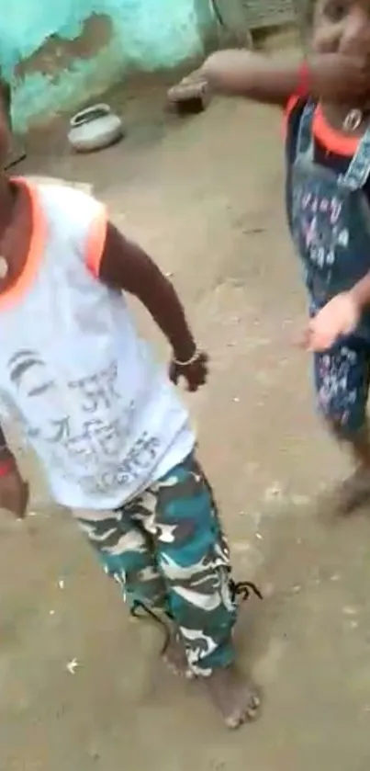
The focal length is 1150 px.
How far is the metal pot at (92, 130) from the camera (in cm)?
344.9
